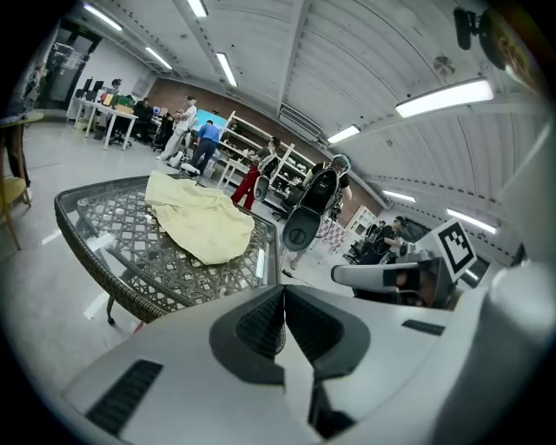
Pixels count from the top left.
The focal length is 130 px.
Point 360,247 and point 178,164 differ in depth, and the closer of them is point 178,164.
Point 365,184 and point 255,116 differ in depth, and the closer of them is point 255,116.
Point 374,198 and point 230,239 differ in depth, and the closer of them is point 230,239.
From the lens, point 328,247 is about 2.25 meters away.
